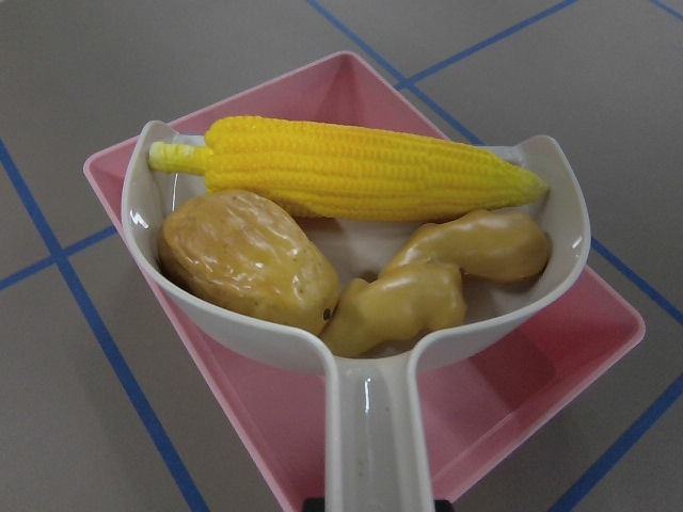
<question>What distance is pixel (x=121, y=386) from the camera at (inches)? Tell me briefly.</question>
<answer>14.7 inches, roughly.</answer>
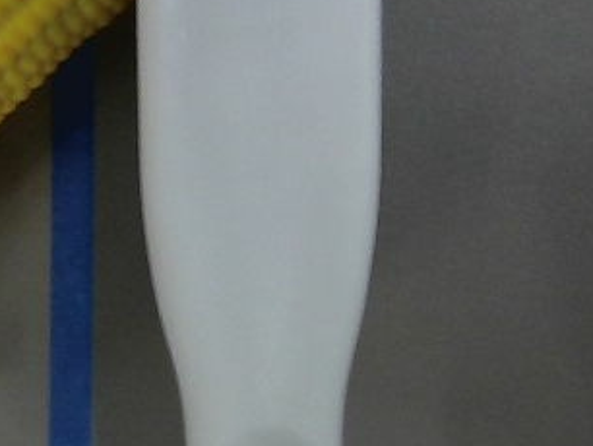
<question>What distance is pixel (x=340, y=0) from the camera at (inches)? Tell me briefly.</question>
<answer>4.9 inches, roughly.</answer>
